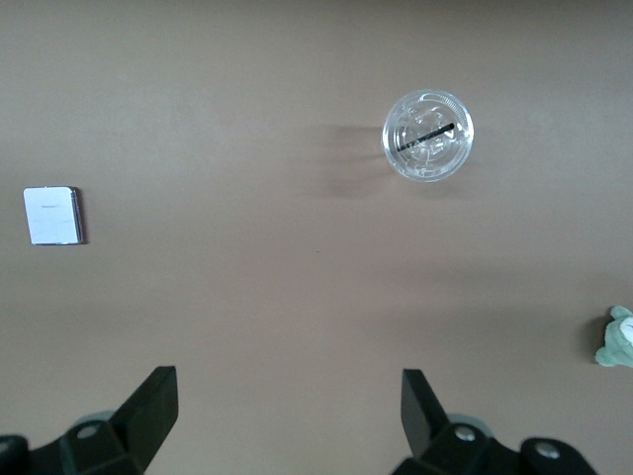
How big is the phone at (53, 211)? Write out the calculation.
Actual size ≈ 8.6 cm
Endpoints: (51, 187), (56, 245)
Size in the image = √((56 − 51)² + (245 − 187)²) = 58 px
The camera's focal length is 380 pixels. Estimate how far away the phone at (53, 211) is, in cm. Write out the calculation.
Distance = focal length × actual size ÷ size in the image = 380 × 8.6 ÷ 58 = 56.3 cm
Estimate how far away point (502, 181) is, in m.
0.56
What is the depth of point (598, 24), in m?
0.52
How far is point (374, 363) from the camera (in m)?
0.60
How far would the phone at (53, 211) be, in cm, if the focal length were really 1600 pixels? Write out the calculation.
Distance = focal length × actual size ÷ size in the image = 1600 × 8.6 ÷ 58 = 237.2 cm
